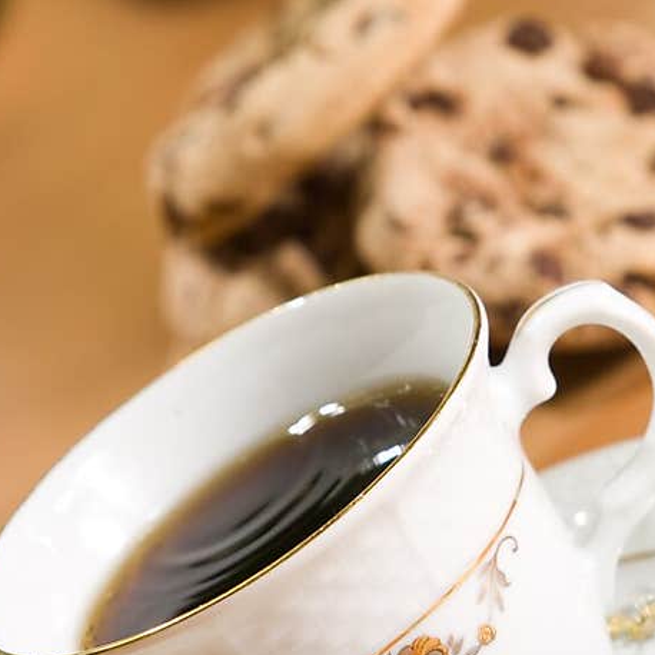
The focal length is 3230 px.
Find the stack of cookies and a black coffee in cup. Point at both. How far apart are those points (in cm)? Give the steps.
Stack of cookies: pixel (448, 150), depth: about 54.4 cm
Black coffee in cup: pixel (262, 508), depth: about 43.4 cm
Gap in the image plane: about 6.2 cm
Depth gap = 54.4 - 43.4 = 11.0 cm
Straight-line distance = sqrt(gap in the image plane^2 + depth gap^2) = sqrt(6.2^2 + 11.0^2) = 12.6 cm
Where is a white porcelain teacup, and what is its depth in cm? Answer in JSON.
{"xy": [362, 625], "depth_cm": 40.2}
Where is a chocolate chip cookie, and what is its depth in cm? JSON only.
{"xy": [562, 169], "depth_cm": 54.3}
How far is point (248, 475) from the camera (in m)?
0.443
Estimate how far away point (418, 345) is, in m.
0.433
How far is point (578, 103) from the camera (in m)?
0.556
